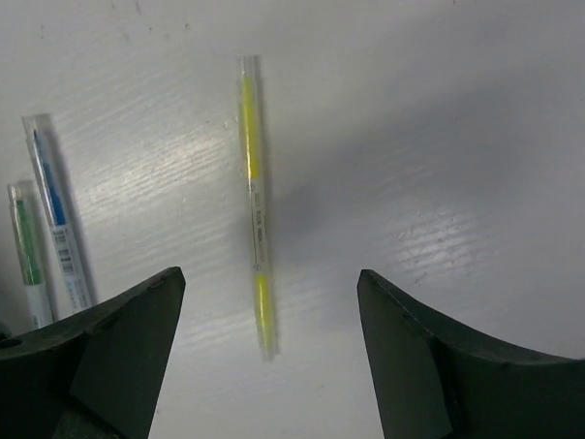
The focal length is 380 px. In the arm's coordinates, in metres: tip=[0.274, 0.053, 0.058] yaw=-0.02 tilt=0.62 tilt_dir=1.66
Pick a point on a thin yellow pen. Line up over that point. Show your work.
Thin yellow pen: at (252, 145)
Where the gripper would land: (279, 244)
Gap right in the picture: about -0.013 m
Gap up in the picture: about 0.049 m
Picture right, in the arm's axes = (cos(yaw), sin(yaw)) = (cos(-0.02), sin(-0.02)) = (1.000, -0.020)
Picture up, in the arm's axes = (-sin(yaw), cos(yaw)) = (0.020, 1.000)
Move = gap right * picture right + gap up * picture up = -0.013 * (1.000, -0.020) + 0.049 * (0.020, 1.000) = (-0.012, 0.049) m
Goal = tip + move = (0.274, 0.053) + (-0.012, 0.049) = (0.262, 0.102) m
Length of the move = sqrt((-0.012)^2 + 0.049^2) = 0.050 m
Already lined up (within 0.02 m)? 0.050 >= 0.02, so no
